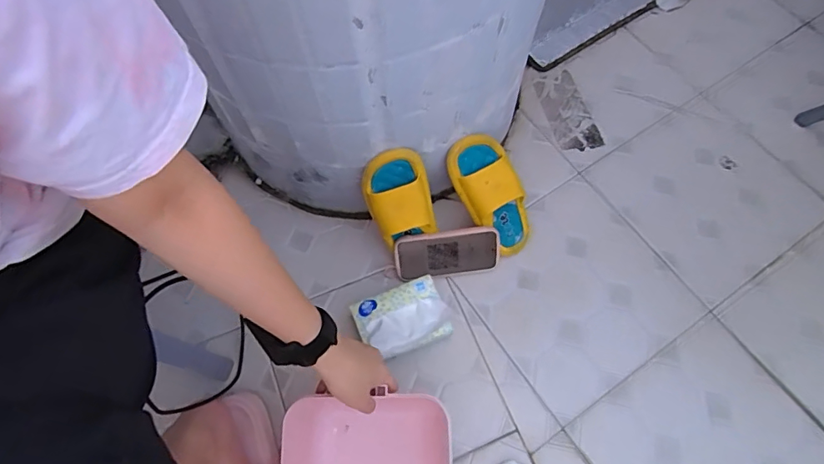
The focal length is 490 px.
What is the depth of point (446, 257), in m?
0.757
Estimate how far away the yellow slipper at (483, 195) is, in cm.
74.4
